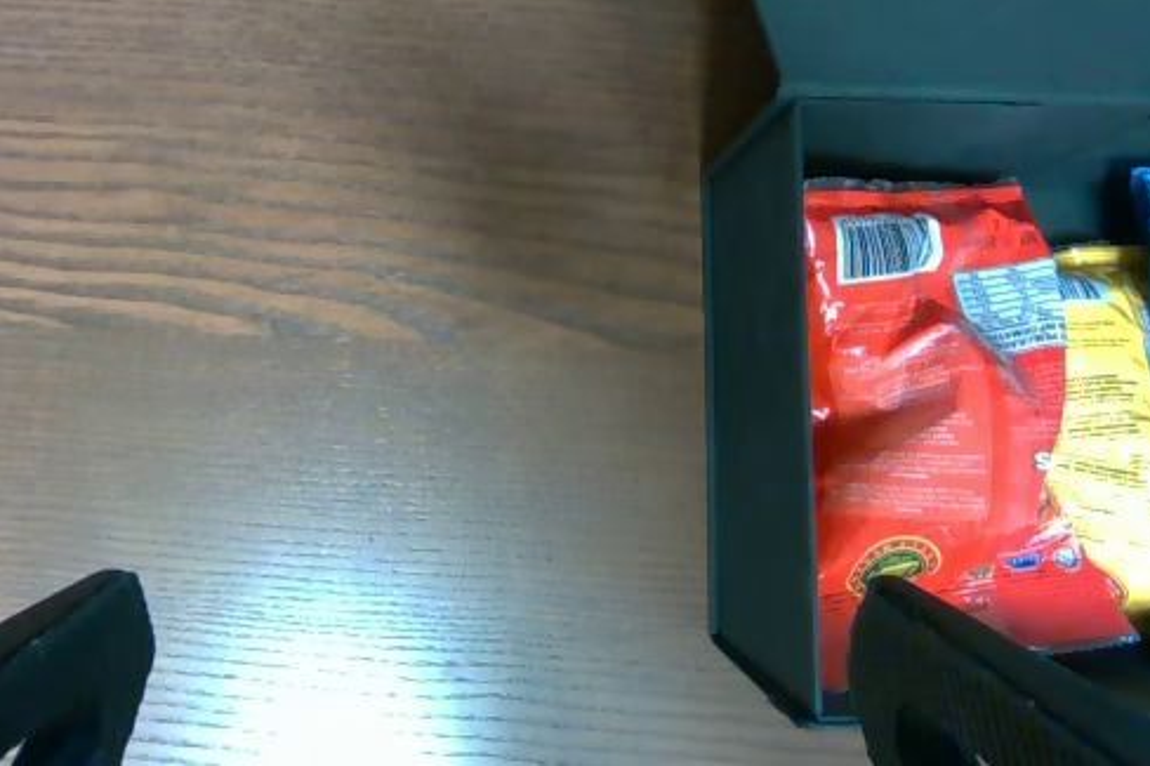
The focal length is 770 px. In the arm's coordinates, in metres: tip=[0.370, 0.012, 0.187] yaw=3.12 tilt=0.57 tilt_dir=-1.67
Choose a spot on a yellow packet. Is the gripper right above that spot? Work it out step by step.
Yellow packet: pixel (1113, 474)
Going straight down, the gripper lands at: (466, 492)
Error right in the image ≈ 0.214 m
Error up in the image ≈ 0.010 m
Image right, in the arm's axes = (cos(yaw), sin(yaw)) = (cos(3.12), sin(3.12)) = (-1.000, 0.022)
Image up, in the arm's axes = (-sin(yaw), cos(yaw)) = (-0.022, -1.000)
Move = error right × image right + error up × image up = 0.214 × (-1.000, 0.022) + 0.010 × (-0.022, -1.000) = (-0.214, -0.005) m
New position = tip + move = (0.370, 0.012) + (-0.214, -0.005) = (0.156, 0.007) m
Distance to move = √((-0.214)² + (-0.005)²) = 0.214 m
Lined up (within 0.02 m)? 0.214 ≥ 0.02, so no
